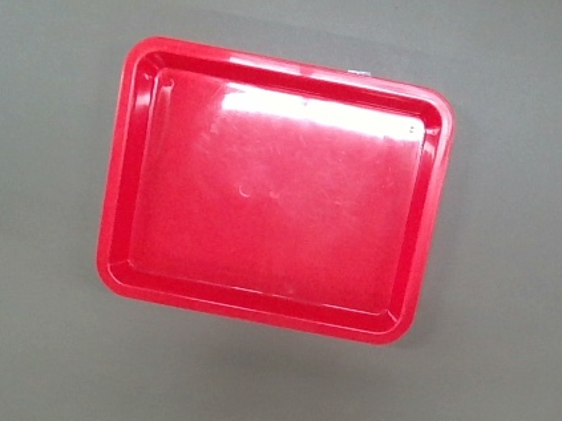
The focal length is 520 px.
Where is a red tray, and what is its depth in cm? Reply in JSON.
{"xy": [275, 189], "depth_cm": 54.0}
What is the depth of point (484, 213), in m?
0.544
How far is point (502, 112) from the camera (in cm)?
53.0
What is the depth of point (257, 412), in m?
0.578
